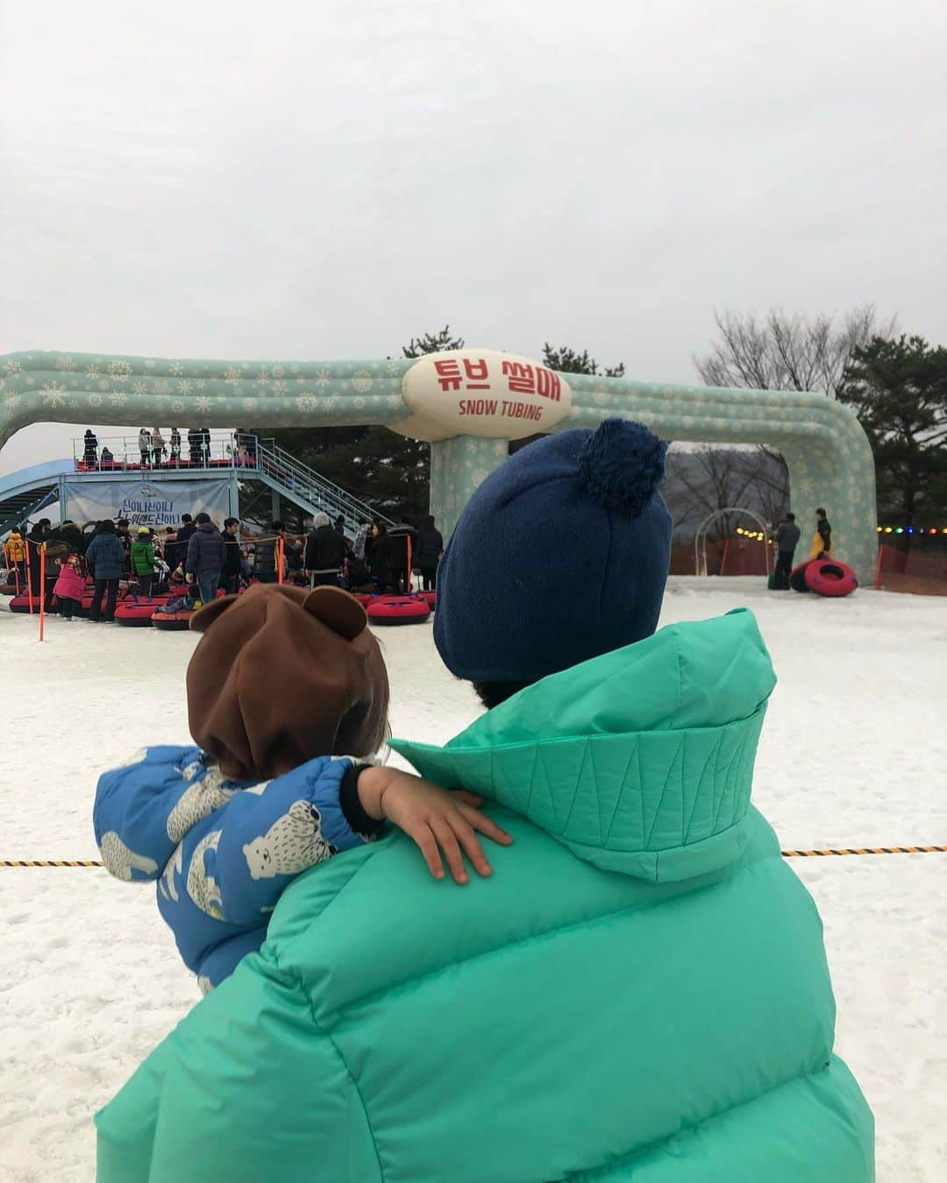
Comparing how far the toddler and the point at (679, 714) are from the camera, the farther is the toddler.
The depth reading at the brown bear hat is 112 centimetres.
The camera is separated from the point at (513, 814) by 90 centimetres.
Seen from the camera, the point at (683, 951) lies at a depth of 90 centimetres.
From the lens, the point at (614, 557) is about 101 centimetres away.
